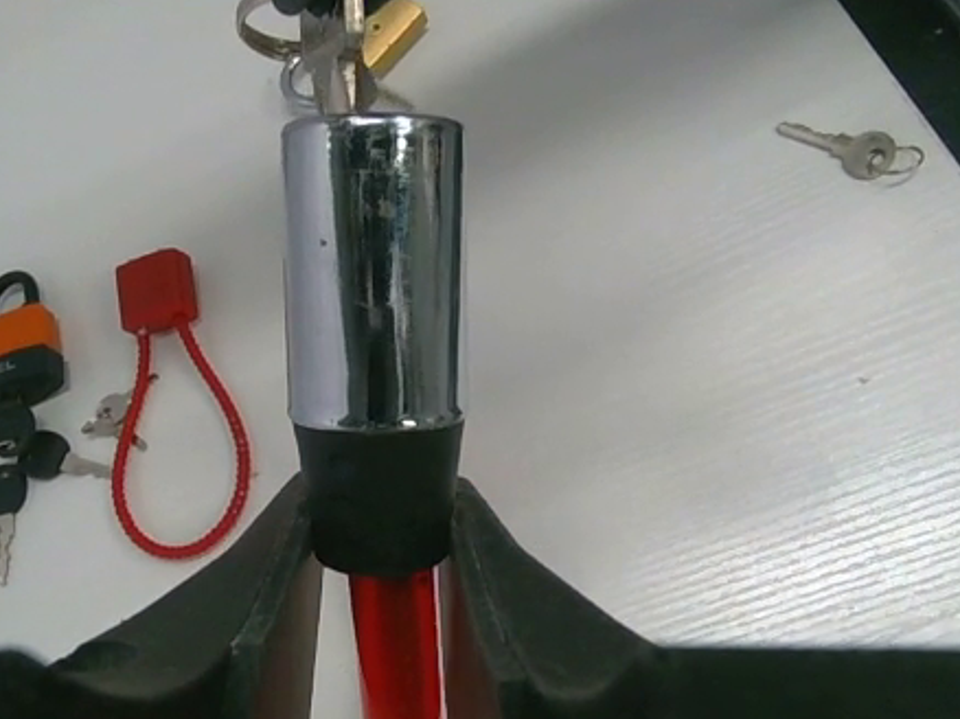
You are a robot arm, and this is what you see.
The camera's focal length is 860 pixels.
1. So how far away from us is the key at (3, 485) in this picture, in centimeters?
38.3 centimeters
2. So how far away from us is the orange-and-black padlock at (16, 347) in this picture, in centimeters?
38.7 centimeters
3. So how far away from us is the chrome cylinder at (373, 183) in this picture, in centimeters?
10.3 centimeters
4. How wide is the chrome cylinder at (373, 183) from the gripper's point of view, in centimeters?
2.3 centimeters
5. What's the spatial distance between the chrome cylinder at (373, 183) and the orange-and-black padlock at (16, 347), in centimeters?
33.2 centimeters
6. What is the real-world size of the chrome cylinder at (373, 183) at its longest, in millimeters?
38 millimeters
